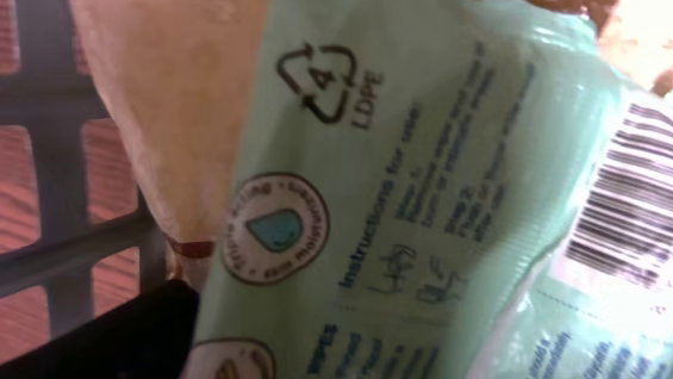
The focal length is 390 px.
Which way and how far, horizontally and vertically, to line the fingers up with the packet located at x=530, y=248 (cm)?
2.2 to the right; 3.8 up
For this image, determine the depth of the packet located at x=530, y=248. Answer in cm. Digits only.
5.4
